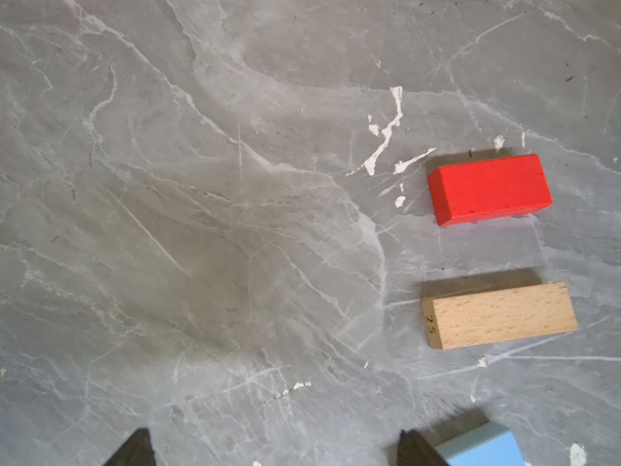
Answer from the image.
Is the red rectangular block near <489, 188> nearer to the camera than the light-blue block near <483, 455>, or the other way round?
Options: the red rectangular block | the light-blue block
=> the light-blue block
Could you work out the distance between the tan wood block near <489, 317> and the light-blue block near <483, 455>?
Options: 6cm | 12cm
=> 6cm
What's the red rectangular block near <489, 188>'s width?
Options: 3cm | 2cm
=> 3cm
